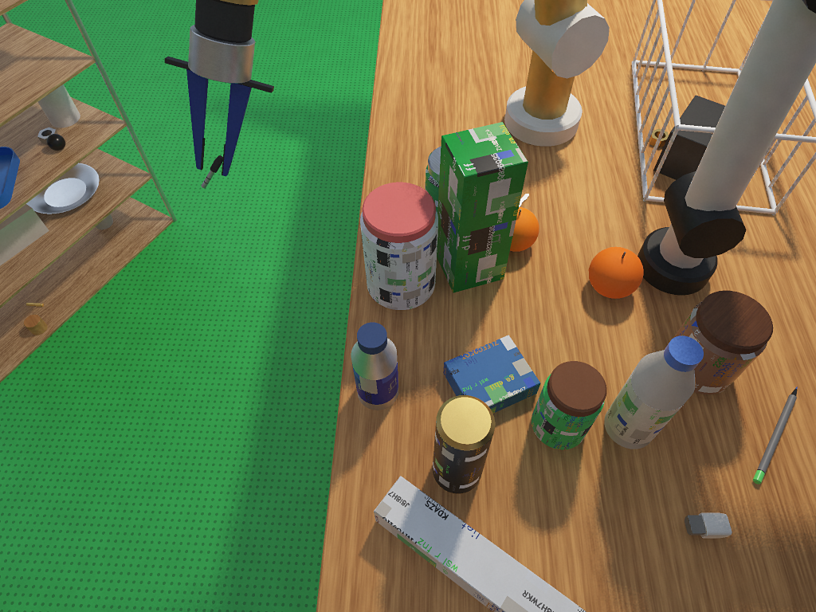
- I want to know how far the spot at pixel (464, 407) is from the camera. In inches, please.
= 21.3
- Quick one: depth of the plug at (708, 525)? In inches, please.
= 23.4
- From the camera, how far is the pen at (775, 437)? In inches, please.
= 25.7
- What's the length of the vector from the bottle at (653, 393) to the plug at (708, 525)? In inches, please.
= 6.2
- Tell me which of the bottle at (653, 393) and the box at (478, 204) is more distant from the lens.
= box
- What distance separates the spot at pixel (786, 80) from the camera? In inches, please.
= 20.8
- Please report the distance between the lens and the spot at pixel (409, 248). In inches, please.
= 25.8
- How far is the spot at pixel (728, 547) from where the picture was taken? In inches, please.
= 23.5
